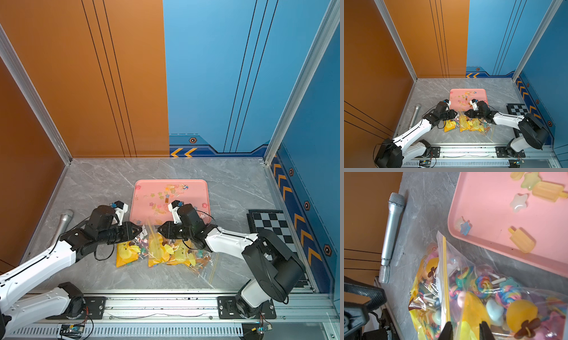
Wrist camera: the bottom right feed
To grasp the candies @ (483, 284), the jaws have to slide right.
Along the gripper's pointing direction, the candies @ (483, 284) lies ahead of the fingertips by 59 millimeters.
